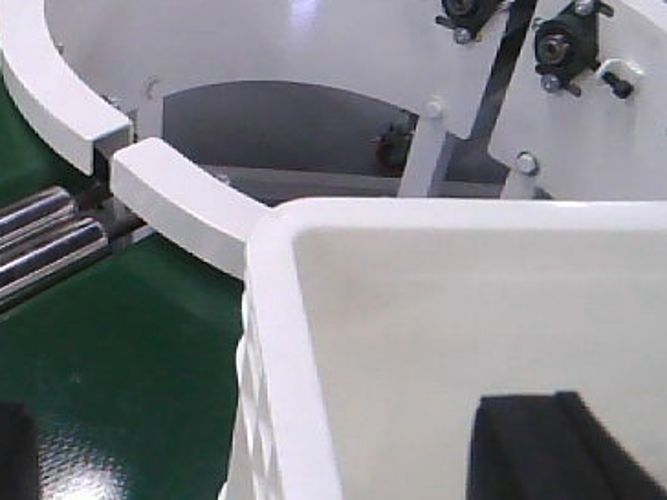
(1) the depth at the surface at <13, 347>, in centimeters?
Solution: 50.4 cm
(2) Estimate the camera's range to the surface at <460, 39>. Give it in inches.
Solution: 39.6 in
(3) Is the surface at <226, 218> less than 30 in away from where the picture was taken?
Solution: yep
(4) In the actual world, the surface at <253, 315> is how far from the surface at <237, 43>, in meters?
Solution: 0.827 m
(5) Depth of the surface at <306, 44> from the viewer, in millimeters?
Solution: 1057 mm
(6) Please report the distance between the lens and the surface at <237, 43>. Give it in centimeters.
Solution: 103.3 cm
